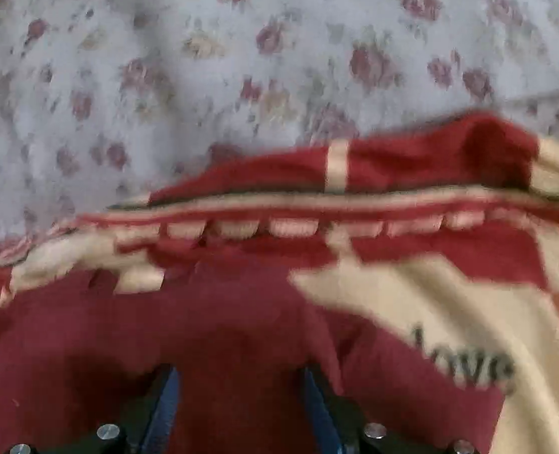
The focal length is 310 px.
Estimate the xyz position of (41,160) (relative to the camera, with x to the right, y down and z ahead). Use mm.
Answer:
(-226, -80, 235)

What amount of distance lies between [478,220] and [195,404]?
0.18 metres

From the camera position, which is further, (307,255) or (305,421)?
(307,255)

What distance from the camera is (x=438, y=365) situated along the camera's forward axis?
111mm

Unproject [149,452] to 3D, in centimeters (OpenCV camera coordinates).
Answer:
(-3.4, 5.9, 6.1)

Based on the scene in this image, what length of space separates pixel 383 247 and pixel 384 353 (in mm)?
63

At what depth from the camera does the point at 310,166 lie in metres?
0.18

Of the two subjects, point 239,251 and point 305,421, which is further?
point 239,251

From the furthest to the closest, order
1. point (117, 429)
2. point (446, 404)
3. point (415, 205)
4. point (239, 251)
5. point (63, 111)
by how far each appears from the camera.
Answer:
point (63, 111)
point (239, 251)
point (415, 205)
point (446, 404)
point (117, 429)

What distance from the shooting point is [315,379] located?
0.10 metres

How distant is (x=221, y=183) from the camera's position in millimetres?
201

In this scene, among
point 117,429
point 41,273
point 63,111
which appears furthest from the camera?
point 41,273

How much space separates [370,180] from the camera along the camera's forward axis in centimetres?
17.2

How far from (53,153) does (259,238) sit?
216 mm

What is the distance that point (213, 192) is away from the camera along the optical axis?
201mm

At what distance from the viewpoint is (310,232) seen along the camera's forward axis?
180 millimetres

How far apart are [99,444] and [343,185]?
166mm

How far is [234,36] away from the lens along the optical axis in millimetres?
169

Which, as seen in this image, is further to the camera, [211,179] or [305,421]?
[211,179]

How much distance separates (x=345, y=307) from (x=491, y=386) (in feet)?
0.27

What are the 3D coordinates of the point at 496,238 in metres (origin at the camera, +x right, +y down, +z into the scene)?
(0.125, -0.001, 0.146)

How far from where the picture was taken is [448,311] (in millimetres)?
126

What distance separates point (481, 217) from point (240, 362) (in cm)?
15.6
